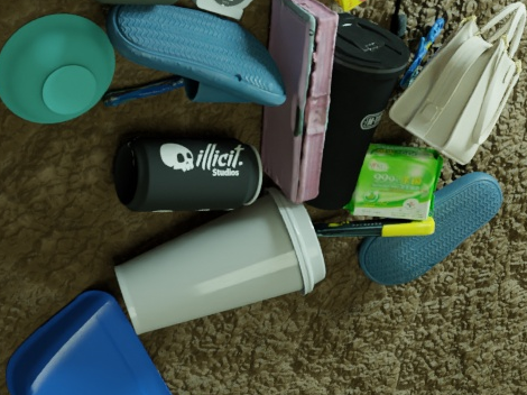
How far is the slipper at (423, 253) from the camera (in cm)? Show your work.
Opposite edges: (365, 274), (500, 185)
Physical span across the view ~ 21.3 cm
Span in the image = sqrt((500 - 365)**2 + (274 - 185)**2) = 162 px
Focal length ~ 1030 px
Distance = focal length * physical span / span in the image = 1030 * 21.3 / 162 = 135.4 cm
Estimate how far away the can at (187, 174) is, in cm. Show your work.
Opposite edges: (112, 174), (262, 174)
Physical span across the view ~ 16.4 cm
Span in the image = 262 - 112 = 150 px
Distance = focal length * physical span / span in the image = 1030 * 16.4 / 150 = 112.6 cm
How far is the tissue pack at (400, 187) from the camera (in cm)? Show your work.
Opposite edges: (346, 208), (441, 158)
Physical span across the view ~ 13.4 cm
Span in the image = sqrt((441 - 346)**2 + (208 - 158)**2) = 107 px
Distance = focal length * physical span / span in the image = 1030 * 13.4 / 107 = 129.0 cm
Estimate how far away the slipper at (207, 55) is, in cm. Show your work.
Opposite edges: (106, 26), (282, 80)
Physical span across the view ~ 18.9 cm
Span in the image = sqrt((282 - 106)**2 + (80 - 26)**2) = 184 px
Distance = focal length * physical span / span in the image = 1030 * 18.9 / 184 = 105.8 cm
